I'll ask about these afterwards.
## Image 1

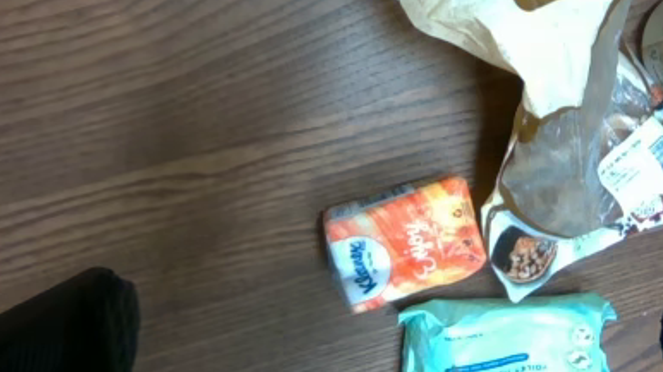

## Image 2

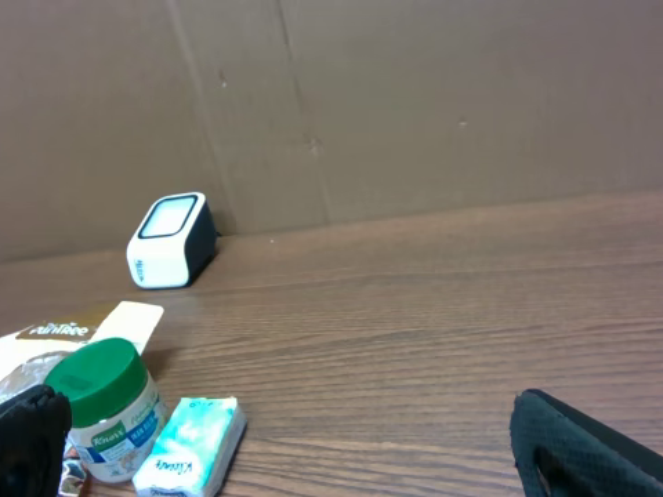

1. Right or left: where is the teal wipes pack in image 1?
Right.
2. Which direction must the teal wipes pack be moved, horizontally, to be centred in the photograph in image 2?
Right.
